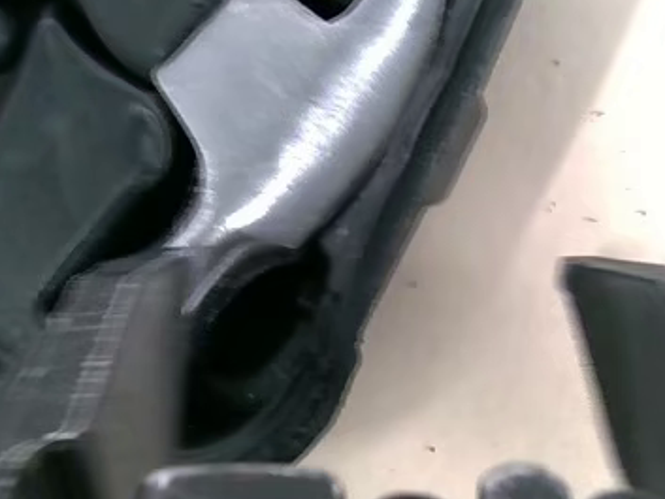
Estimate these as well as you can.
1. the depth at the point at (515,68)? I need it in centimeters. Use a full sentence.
The depth of the point at (515,68) is 12.8 cm.
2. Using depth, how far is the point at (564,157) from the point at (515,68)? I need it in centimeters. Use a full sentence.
Measured point to point, the point at (564,157) and the point at (515,68) are 1.7 cm apart.
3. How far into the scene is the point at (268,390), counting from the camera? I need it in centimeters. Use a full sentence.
From the viewpoint of this photo, the point at (268,390) is 11.1 cm away.
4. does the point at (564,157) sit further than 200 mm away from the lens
No
